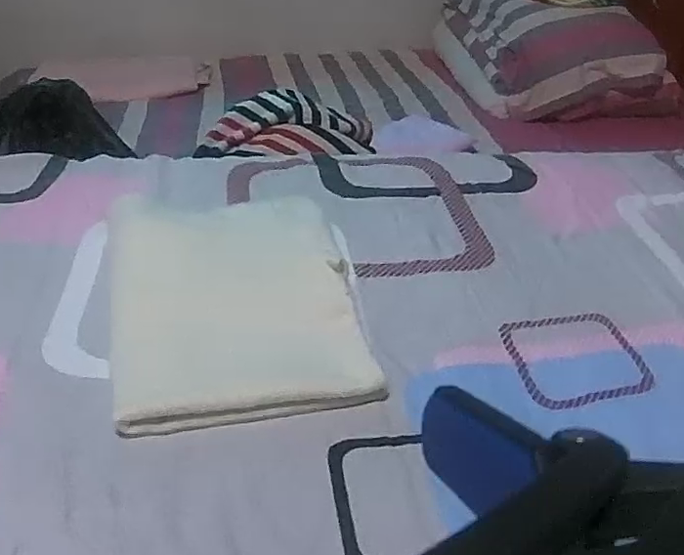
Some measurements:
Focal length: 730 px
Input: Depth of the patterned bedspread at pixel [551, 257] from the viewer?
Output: 68 cm
